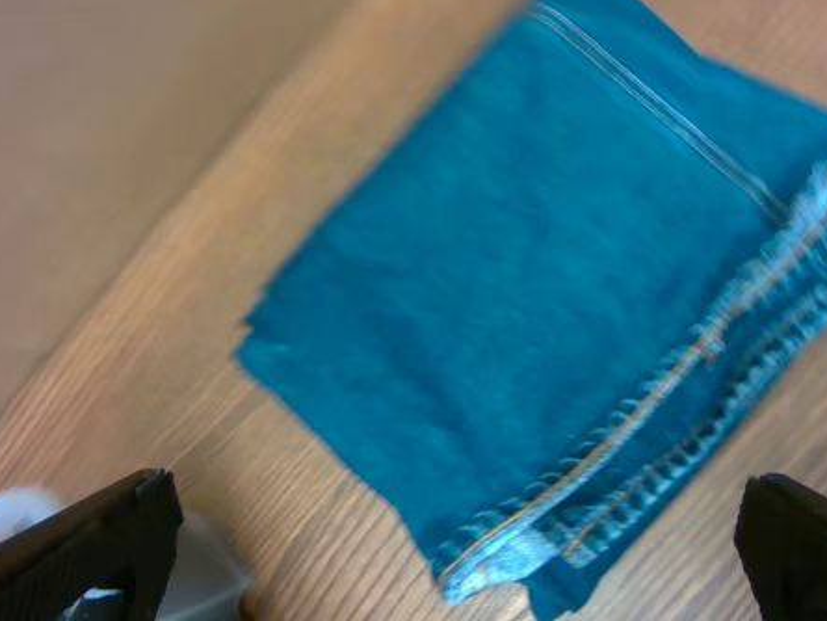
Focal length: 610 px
Seen from the wrist camera, the jeans seen at (530, 322) is offset from the fingertips by 1.5 inches to the right.
